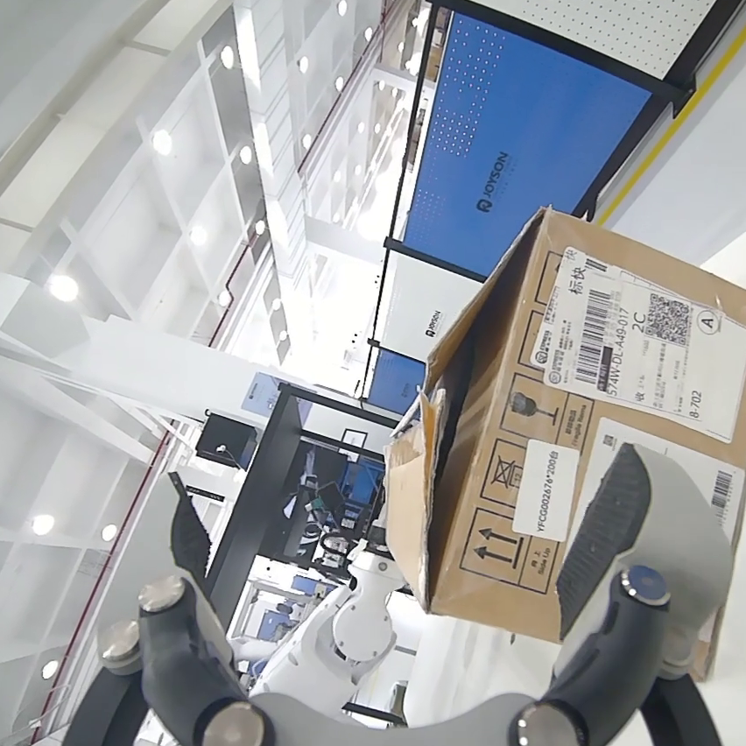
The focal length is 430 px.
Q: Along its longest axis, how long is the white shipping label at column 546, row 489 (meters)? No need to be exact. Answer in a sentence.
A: The longest side of the white shipping label at column 546, row 489 is approximately 0.05 meters.
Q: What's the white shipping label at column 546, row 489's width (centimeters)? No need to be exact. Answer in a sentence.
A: The real width of the white shipping label at column 546, row 489 is roughly 3 centimeters.
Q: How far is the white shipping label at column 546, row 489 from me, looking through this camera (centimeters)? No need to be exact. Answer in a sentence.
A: From the viewpoint of this photo, the white shipping label at column 546, row 489 is 22 centimeters away.
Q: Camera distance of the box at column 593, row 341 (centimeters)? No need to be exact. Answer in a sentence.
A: Looking through the camera, the box at column 593, row 341 is about 24 centimeters away.
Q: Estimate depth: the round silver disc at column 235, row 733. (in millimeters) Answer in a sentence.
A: From the viewpoint of this photo, the round silver disc at column 235, row 733 is 56 millimeters away.
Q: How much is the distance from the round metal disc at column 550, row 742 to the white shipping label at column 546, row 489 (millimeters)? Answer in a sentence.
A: distance from the round metal disc at column 550, row 742 to the white shipping label at column 546, row 489 is roughly 177 millimeters
